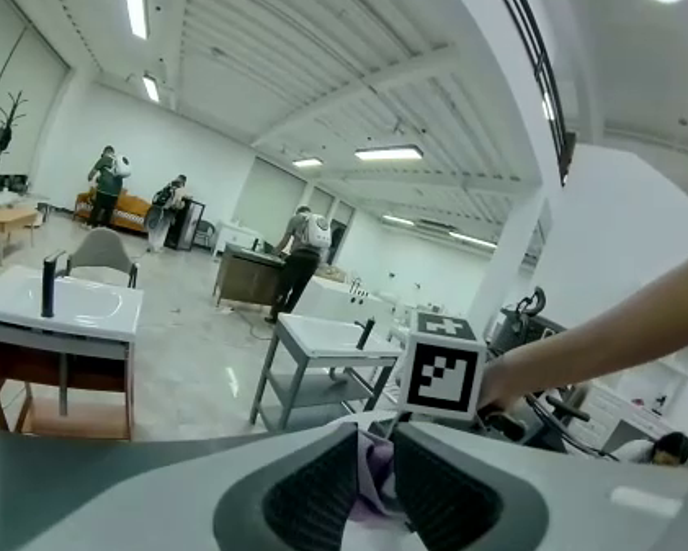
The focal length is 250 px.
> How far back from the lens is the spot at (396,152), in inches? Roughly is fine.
114 inches
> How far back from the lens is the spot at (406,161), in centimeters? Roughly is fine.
375 centimeters
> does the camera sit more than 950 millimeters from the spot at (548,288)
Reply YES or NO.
YES
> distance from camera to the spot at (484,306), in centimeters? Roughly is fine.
214 centimeters
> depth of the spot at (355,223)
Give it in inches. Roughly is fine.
229 inches
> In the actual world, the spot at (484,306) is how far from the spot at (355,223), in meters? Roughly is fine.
4.12 meters
